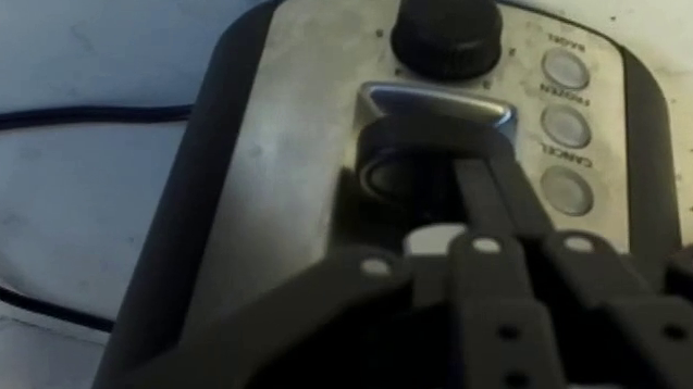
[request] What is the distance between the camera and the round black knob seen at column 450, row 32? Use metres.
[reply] 0.199
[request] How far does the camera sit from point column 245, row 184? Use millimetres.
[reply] 191
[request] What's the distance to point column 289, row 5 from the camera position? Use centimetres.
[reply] 22.9
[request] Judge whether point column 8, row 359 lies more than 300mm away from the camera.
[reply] yes
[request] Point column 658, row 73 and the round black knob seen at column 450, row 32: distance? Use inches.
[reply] 3.7
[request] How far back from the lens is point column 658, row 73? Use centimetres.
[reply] 25.6
